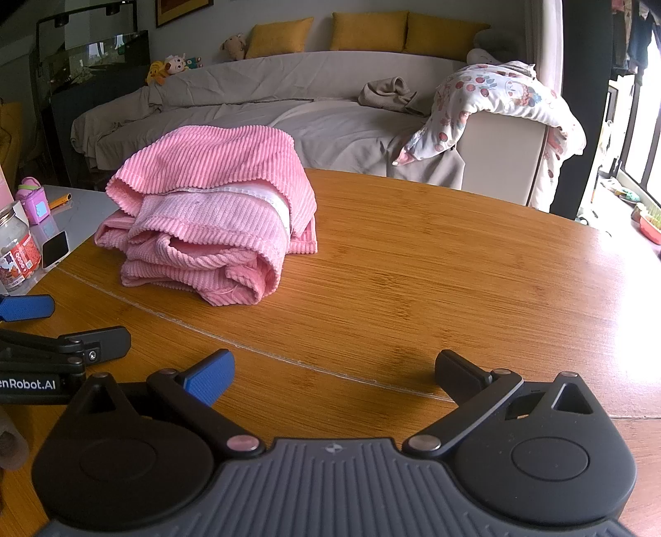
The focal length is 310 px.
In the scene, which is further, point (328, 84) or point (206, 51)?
point (206, 51)

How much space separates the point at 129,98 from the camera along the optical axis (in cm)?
158.4

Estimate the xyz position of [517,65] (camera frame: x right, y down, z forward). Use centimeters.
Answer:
(56.8, -66.8, 65.0)

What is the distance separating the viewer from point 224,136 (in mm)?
256

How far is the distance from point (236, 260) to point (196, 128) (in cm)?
17.1

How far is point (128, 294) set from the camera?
0.644 ft

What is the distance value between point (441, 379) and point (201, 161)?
0.699 feet

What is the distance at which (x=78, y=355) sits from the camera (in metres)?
0.113

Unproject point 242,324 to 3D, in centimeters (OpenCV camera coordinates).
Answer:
(-5.4, 2.5, 17.8)

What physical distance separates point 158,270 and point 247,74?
1744 millimetres

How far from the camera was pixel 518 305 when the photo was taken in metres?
0.186

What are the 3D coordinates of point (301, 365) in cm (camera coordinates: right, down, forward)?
(-1.6, 4.3, 15.6)

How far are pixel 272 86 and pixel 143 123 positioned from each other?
776 mm

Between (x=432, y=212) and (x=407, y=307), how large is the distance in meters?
0.135

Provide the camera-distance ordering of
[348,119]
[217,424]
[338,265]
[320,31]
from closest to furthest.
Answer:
1. [217,424]
2. [338,265]
3. [348,119]
4. [320,31]

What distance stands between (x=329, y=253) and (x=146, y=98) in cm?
238.6

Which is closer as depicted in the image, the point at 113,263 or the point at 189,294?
the point at 189,294

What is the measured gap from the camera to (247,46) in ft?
4.768

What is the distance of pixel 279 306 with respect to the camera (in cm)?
18.9

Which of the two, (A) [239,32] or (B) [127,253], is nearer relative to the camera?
(B) [127,253]

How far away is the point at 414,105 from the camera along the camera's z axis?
107.2 cm

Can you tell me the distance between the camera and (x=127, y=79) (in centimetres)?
163.3

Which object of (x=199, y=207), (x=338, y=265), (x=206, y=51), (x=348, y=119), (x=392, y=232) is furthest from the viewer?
(x=206, y=51)
